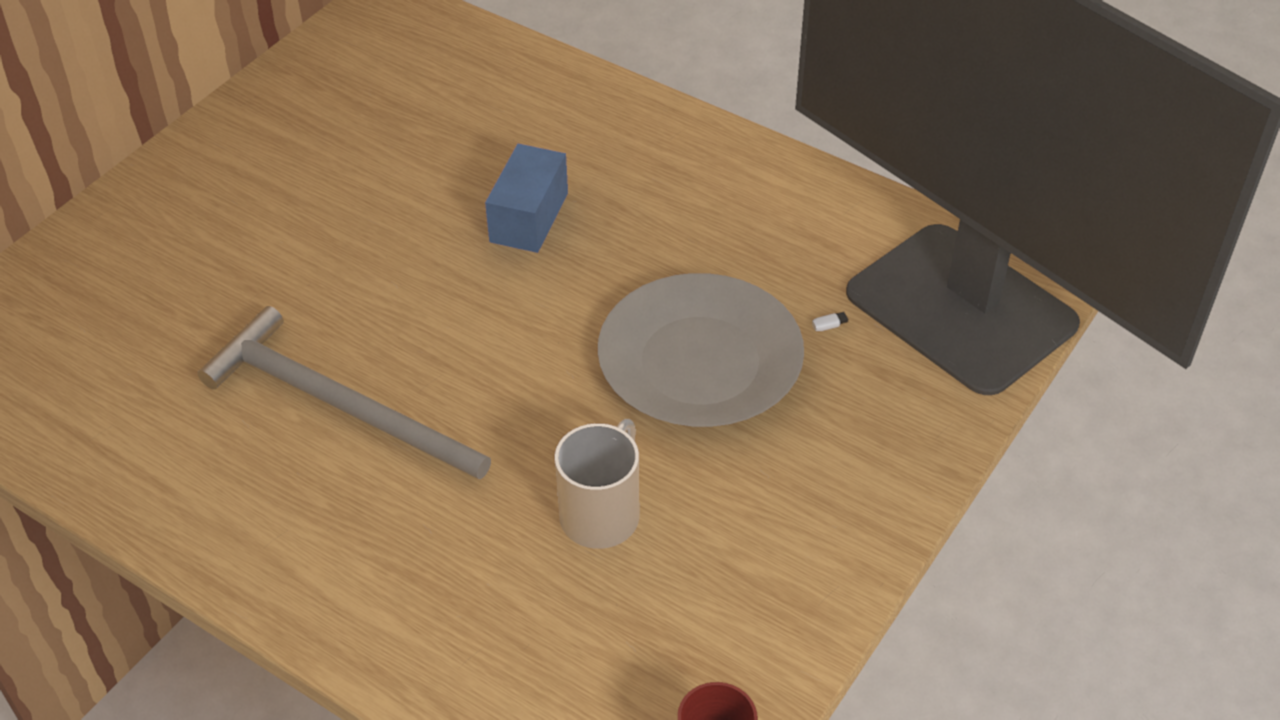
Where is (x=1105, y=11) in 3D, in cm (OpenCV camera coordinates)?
(40.8, -30.5, 142.0)

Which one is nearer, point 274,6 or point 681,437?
point 681,437

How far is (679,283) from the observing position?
1800 millimetres

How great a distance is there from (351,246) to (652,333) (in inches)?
14.78

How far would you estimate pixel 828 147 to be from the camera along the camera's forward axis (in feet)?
10.605

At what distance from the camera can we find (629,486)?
153.9 centimetres

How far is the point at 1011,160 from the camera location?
1.608 m

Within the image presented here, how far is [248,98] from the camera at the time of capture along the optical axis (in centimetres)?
205.1

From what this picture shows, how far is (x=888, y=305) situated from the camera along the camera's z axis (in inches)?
70.50

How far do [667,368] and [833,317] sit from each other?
19.5 cm

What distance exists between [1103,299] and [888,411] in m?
0.248

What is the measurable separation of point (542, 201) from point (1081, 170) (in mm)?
606

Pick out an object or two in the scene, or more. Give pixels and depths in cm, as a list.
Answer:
- plate [700,349]: 175.7 cm
- mug [598,467]: 161.7 cm

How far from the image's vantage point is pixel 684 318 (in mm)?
1788

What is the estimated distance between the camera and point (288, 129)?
2.011 meters

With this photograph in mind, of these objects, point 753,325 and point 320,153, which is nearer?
point 753,325

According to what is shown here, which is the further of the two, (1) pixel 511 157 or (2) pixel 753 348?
(1) pixel 511 157

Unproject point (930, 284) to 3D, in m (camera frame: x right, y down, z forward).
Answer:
(0.325, -0.084, 1.812)
